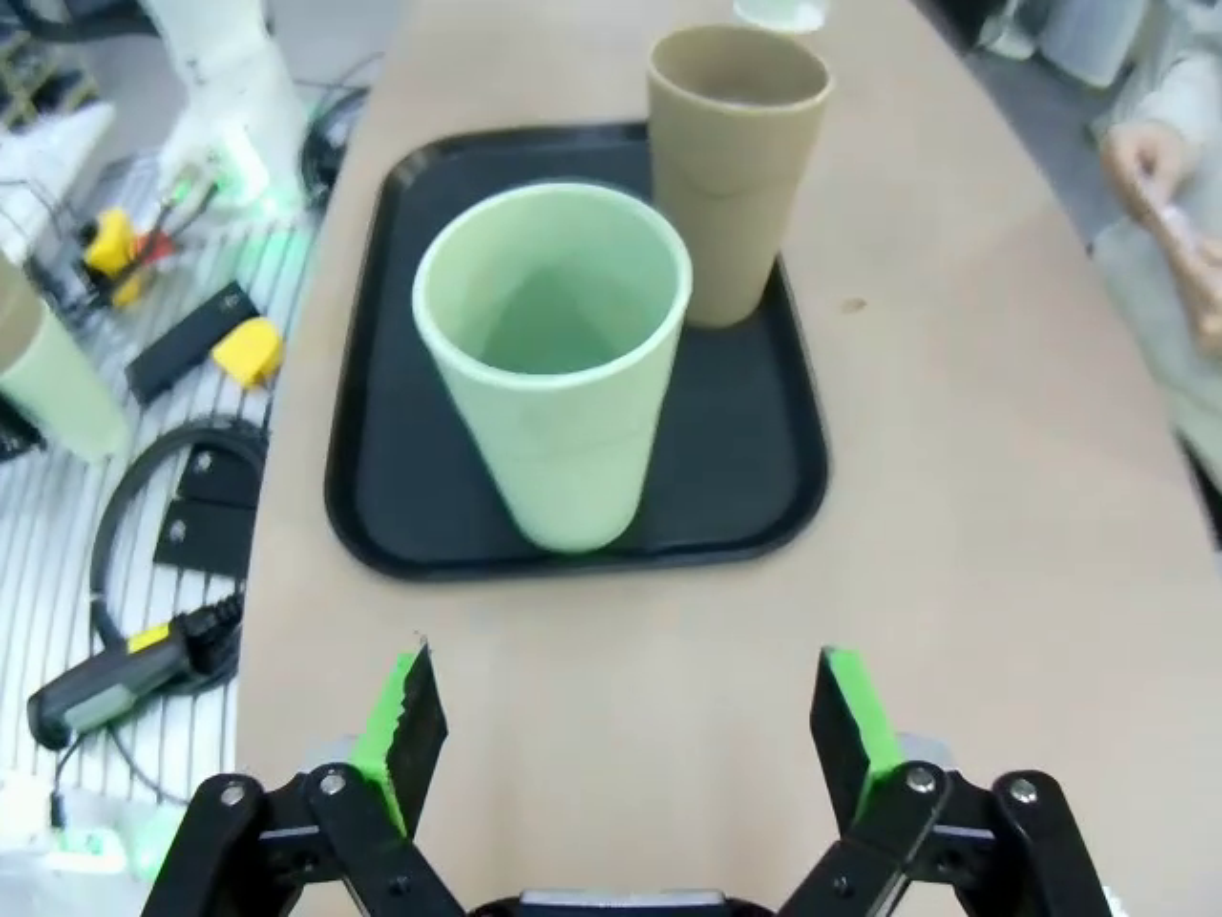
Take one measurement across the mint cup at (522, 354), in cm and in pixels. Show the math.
Actual size ~ 8.1 cm
Edges: (418, 329), (665, 389)
Size in the image = sqrt((665 - 418)**2 + (389 - 329)**2) = 254 px
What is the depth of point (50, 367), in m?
0.422
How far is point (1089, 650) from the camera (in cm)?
31.1
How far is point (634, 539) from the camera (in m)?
0.341
